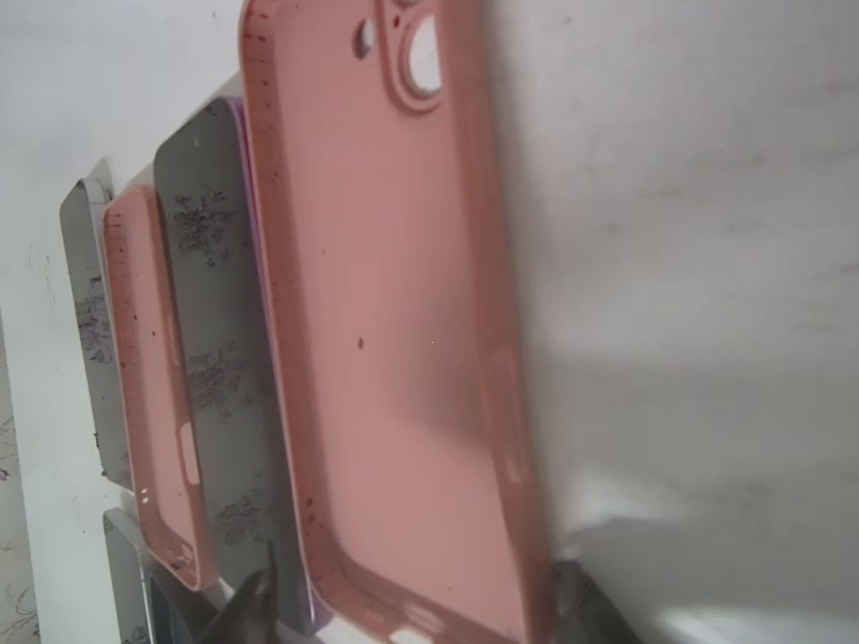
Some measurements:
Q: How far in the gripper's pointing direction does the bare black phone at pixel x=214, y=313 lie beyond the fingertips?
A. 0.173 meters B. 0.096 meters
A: B. 0.096 meters
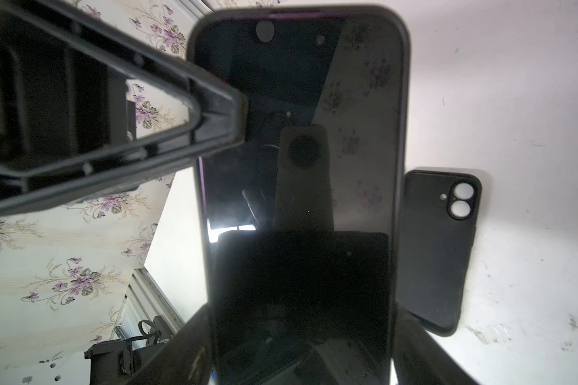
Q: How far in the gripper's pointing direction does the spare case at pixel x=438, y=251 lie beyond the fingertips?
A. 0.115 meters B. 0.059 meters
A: A. 0.115 meters
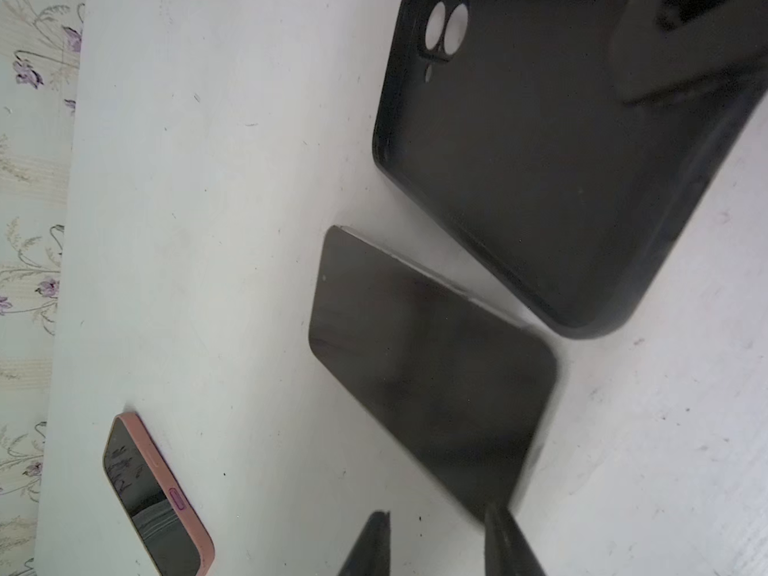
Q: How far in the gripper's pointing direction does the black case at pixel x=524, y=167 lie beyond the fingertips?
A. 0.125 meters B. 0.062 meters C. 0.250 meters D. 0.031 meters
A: B. 0.062 meters
